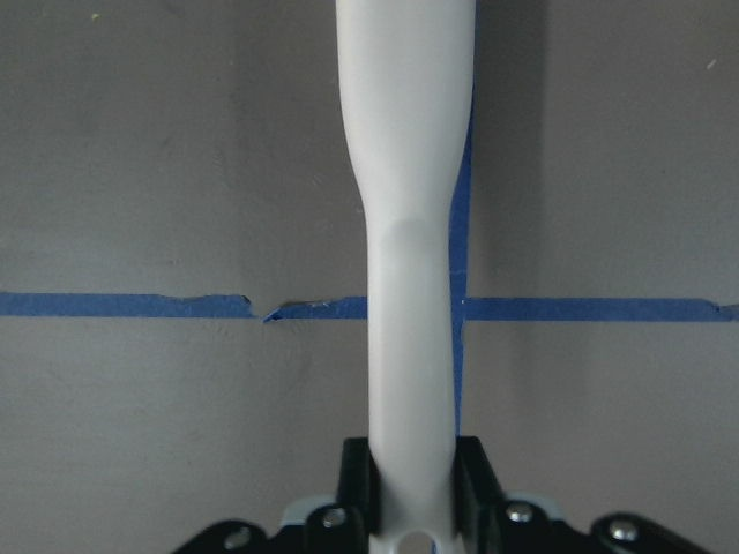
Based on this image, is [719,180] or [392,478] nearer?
[392,478]

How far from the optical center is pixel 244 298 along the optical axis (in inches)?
8.66

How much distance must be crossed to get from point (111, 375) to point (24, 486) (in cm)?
7.2

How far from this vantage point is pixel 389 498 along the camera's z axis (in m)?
0.141

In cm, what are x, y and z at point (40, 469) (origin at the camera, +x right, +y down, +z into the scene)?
(-14.8, 8.6, 24.0)

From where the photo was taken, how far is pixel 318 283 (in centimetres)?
21.8

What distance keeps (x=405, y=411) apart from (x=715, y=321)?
0.503ft

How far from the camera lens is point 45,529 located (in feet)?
0.810

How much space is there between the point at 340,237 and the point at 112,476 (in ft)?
0.492

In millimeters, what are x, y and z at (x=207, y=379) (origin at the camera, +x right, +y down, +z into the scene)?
(-70, 43, 228)

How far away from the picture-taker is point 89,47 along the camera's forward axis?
199 millimetres

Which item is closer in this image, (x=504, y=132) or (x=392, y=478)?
(x=392, y=478)

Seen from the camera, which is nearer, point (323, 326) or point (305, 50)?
point (305, 50)

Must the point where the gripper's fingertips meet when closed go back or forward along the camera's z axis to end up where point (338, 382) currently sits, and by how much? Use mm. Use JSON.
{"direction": "forward", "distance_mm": 67}

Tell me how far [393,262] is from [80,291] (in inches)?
5.74

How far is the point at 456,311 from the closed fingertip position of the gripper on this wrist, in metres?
0.077

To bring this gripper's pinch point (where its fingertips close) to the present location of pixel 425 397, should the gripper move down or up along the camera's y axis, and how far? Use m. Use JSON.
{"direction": "up", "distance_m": 0.026}

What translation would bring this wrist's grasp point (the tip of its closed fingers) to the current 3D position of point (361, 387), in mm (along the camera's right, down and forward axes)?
(-16, -12, 68)

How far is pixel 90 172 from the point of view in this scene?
8.24 inches

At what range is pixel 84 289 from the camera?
0.722 feet

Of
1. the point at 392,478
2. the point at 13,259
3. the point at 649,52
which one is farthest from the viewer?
the point at 13,259

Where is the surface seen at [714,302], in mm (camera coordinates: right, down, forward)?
(139, 10, 217)

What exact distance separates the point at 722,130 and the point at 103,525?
0.310 meters

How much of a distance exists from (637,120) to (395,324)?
131 mm

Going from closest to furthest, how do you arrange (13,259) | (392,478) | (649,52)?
(392,478) < (649,52) < (13,259)

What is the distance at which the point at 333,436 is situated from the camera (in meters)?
0.234

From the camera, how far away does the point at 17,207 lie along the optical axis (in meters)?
0.213
